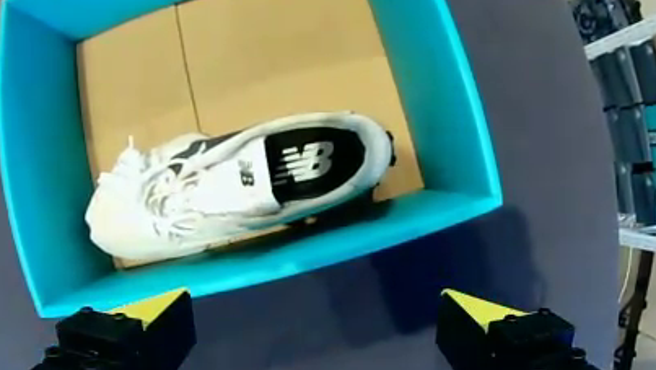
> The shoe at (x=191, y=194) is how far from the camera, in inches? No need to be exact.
10 in
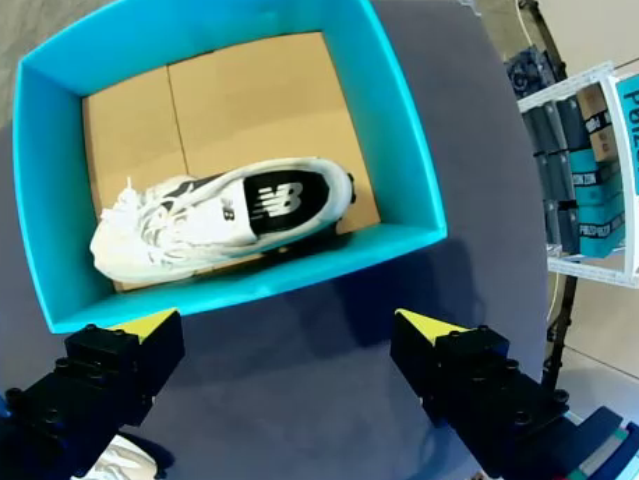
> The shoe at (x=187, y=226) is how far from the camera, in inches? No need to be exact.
10 in
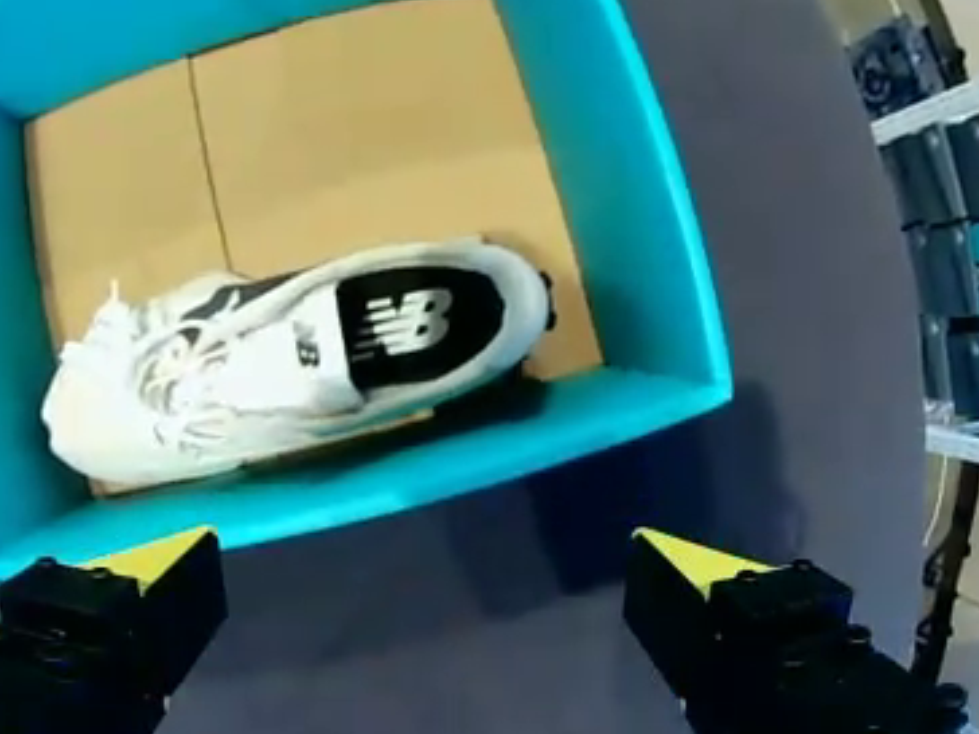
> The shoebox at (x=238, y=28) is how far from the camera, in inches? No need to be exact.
13 in
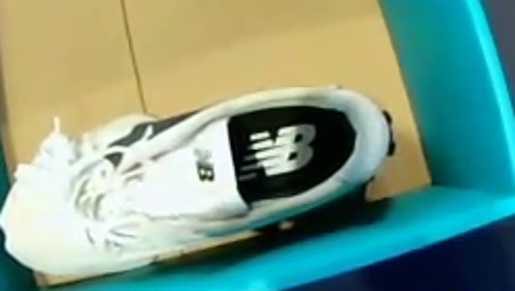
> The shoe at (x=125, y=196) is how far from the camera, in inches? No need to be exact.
10 in
